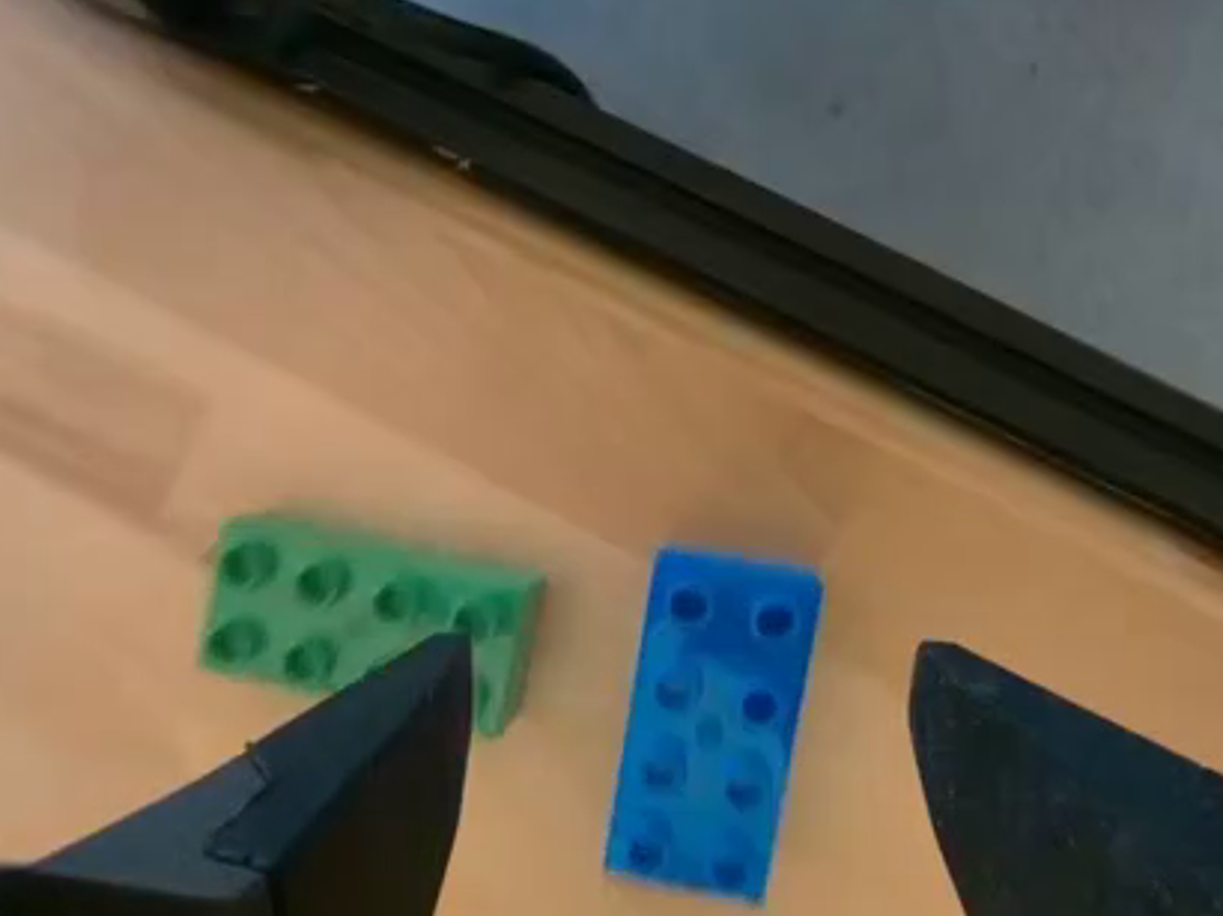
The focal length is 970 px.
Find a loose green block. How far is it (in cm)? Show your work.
Location: (371, 613)
Edge pixels: (213, 583), (530, 655)
Apparent size = sqrt((530 - 213)^2 + (655 - 583)^2) = 325 px
True size: about 7.3 cm
Distance from the camera = focal length * true size / apparent size = 970 * 7.3 / 325 = 21.8 cm
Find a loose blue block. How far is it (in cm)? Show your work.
Location: (711, 717)
Edge pixels: (685, 888), (742, 556)
Apparent size = sqrt((742 - 685)^2 + (888 - 556)^2) = 337 px
True size: about 6.9 cm
Distance from the camera = focal length * true size / apparent size = 970 * 6.9 / 337 = 19.9 cm
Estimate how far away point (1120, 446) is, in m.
0.203
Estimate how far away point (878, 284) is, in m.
0.212
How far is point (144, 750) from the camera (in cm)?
24.2
